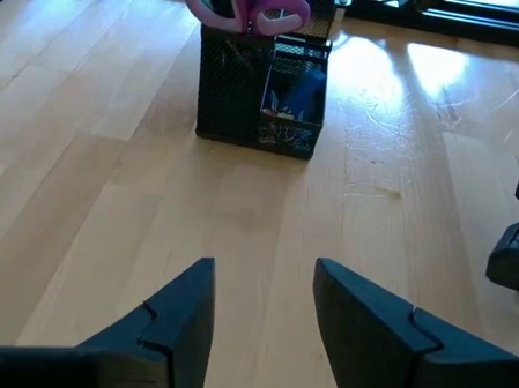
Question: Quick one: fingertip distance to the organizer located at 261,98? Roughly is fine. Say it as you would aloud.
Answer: twenty-one centimetres

